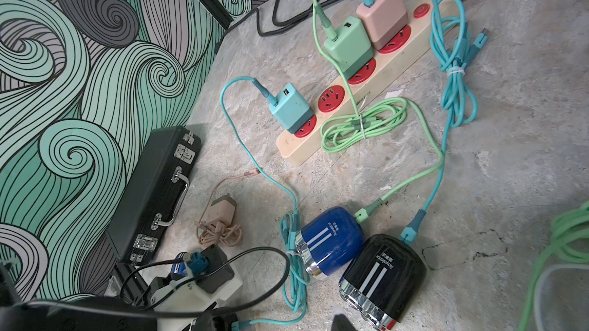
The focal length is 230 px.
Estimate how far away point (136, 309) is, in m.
0.162
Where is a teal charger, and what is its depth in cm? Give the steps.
Position in the image: (291, 109)
Edges: (278, 94), (304, 124)
Span in pixels = sqrt((304 - 278)^2 + (124 - 94)^2) = 40 px
Real span ≈ 5.0 cm
Distance from the camera = focal length * real span / span in pixels = 230 * 5.0 / 40 = 28.8 cm
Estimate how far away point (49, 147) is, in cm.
51.4
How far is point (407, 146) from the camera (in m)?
0.247
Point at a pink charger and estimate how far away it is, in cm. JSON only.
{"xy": [382, 12], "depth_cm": 24.1}
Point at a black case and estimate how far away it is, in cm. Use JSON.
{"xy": [158, 184], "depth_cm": 48.9}
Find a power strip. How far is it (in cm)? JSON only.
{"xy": [409, 44], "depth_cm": 25.8}
